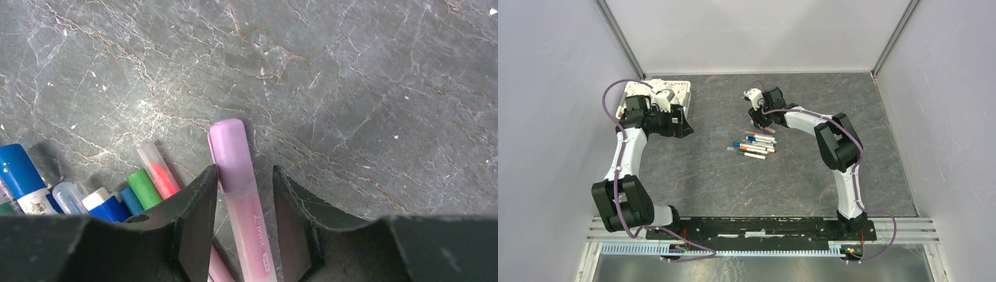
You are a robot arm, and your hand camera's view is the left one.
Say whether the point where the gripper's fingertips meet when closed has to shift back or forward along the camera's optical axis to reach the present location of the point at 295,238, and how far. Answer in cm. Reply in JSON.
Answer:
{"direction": "back", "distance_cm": 7.2}

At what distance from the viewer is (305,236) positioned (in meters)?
0.064

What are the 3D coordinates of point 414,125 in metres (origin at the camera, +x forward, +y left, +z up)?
(0.164, -0.109, 0.011)

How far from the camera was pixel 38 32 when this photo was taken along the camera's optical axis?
0.157m

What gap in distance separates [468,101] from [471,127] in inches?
0.69

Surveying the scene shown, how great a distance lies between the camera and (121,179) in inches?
6.55

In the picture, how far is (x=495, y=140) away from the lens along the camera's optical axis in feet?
0.543

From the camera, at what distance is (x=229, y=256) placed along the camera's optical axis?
0.171 m

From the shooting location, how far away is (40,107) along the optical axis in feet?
0.530

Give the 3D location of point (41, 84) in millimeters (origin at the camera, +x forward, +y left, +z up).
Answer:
(160, 131, 37)

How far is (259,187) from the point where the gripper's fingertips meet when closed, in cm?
2.4

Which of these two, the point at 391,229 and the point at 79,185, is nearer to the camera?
the point at 391,229

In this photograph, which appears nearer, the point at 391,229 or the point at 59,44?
the point at 391,229

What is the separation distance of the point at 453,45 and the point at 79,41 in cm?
23.6

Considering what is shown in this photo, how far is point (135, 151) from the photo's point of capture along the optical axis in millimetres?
165

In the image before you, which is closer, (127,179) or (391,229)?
(391,229)

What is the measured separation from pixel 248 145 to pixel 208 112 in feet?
0.109

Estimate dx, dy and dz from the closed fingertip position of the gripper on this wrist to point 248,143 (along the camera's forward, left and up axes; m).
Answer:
(0.015, -0.002, 0.016)

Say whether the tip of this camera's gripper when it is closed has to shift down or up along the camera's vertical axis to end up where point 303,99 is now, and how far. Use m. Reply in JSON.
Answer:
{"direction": "up", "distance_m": 0.044}

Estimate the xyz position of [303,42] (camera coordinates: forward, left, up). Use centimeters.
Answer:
(15.9, -3.5, 6.2)

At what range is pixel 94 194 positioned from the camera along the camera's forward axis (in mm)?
142

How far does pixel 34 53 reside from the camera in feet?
0.520

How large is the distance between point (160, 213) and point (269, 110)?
10.2cm

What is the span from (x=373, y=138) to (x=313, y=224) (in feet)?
0.394

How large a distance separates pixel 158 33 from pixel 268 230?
146mm
